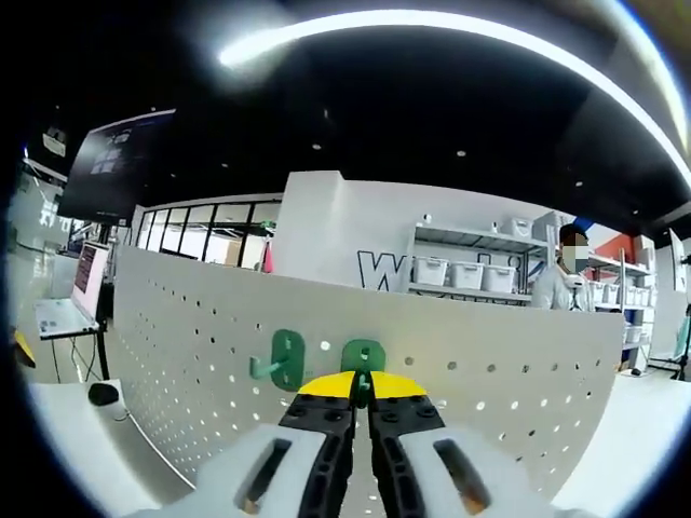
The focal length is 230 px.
From the camera, how far is point (532, 360)? -> 0.10 m
Please report the distance between the lens and point (409, 191). -> 2.76 m
Tell me how far into the scene the green hook @ (365, 358) sits, measured from the camera. If it isn't there, say "none". -> 0.12 m
Is a white pegboard visible? Answer yes or no. -> yes
